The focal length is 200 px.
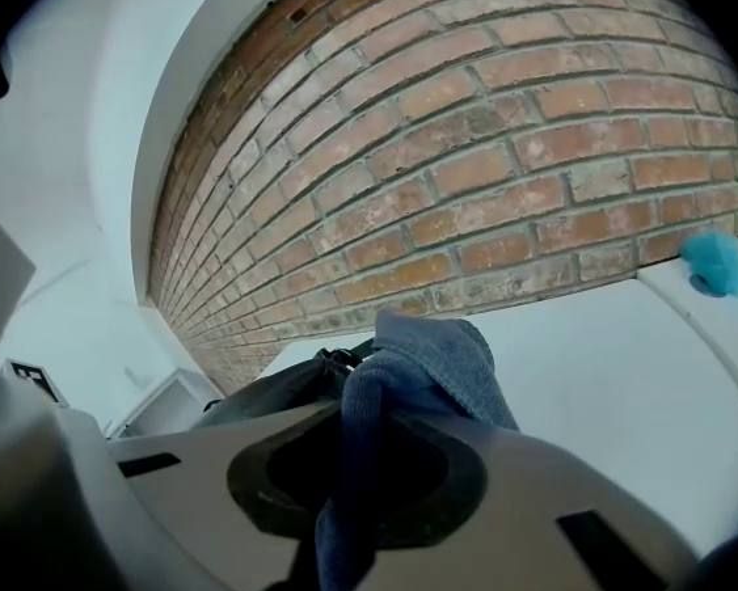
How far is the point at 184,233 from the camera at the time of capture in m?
0.547

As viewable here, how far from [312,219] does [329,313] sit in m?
0.212

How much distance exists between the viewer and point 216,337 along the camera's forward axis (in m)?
0.855

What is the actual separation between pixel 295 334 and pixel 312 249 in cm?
28.1

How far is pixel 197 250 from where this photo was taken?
1.832 feet

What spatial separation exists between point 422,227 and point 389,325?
22.5 centimetres

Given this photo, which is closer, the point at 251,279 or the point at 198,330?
the point at 251,279

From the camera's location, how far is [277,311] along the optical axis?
1.719 feet

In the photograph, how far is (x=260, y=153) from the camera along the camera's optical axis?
31.6 centimetres

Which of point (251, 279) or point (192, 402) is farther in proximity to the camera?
point (192, 402)

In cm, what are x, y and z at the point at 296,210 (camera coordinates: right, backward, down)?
(-13.8, -35.2, -16.6)

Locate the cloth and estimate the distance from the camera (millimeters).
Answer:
(429, 359), 98 millimeters

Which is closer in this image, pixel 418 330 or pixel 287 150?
pixel 418 330

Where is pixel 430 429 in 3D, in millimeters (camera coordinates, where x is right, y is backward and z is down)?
(26, -71, 55)

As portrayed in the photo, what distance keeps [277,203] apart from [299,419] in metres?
0.405

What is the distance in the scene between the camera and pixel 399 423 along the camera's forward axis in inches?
3.06

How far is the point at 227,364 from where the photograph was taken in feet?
3.289

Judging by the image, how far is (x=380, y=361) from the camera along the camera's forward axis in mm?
99
